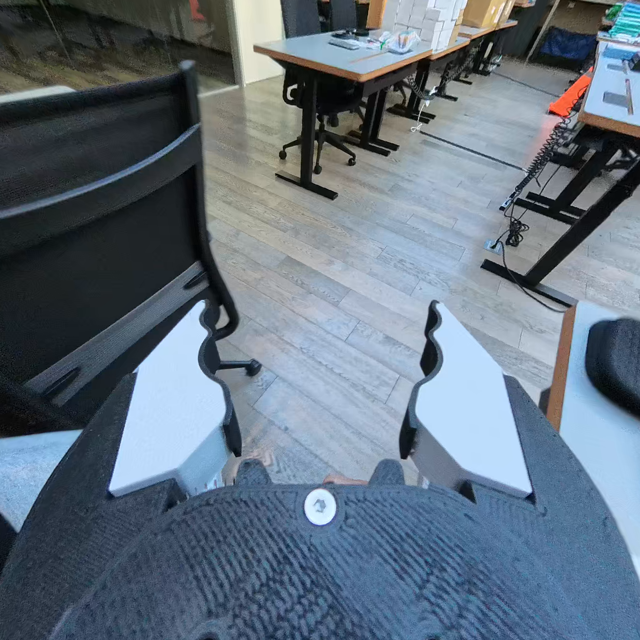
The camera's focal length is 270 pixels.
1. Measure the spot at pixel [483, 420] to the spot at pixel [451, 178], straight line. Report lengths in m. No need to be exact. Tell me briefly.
~3.0m
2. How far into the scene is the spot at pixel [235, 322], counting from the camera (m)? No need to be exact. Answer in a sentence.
I'd say 0.9m.
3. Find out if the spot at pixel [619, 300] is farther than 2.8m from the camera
No
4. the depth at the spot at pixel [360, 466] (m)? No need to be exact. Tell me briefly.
About 1.0m from the camera.
